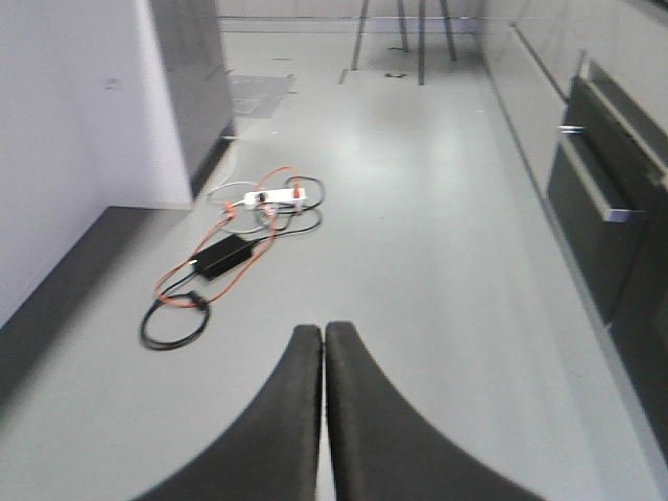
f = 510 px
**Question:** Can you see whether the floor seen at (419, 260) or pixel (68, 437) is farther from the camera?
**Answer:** The floor seen at (419, 260)

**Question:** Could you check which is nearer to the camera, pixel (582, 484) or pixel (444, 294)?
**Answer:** Pixel (582, 484)

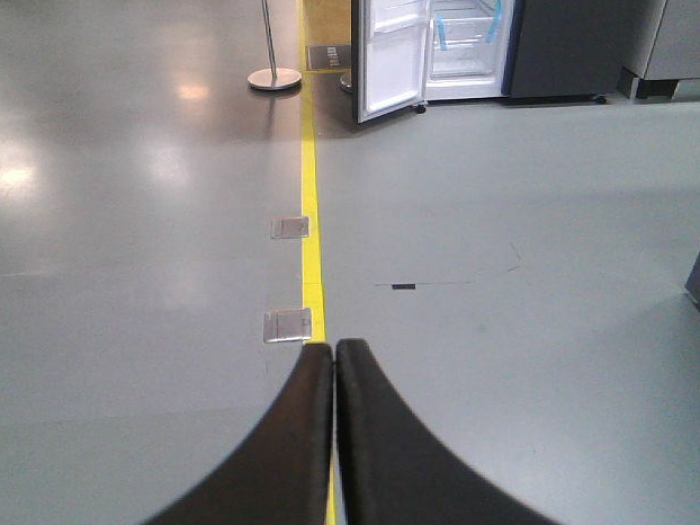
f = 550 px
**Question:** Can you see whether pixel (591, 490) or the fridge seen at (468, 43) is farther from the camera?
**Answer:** The fridge seen at (468, 43)

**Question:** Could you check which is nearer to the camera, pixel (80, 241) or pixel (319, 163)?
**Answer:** Pixel (80, 241)

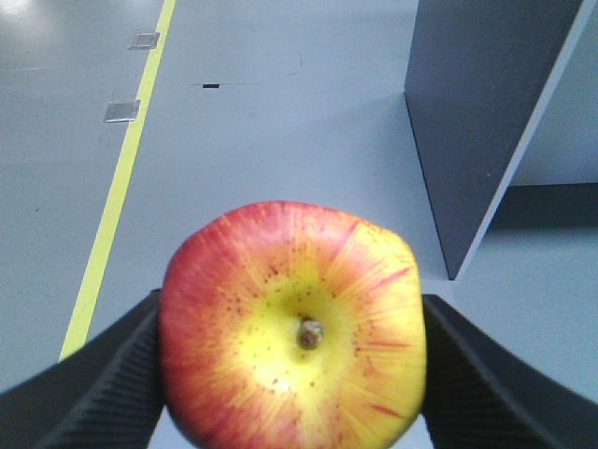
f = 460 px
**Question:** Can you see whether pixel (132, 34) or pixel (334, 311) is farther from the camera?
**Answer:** Pixel (132, 34)

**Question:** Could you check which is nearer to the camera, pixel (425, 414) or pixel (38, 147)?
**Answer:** Pixel (425, 414)

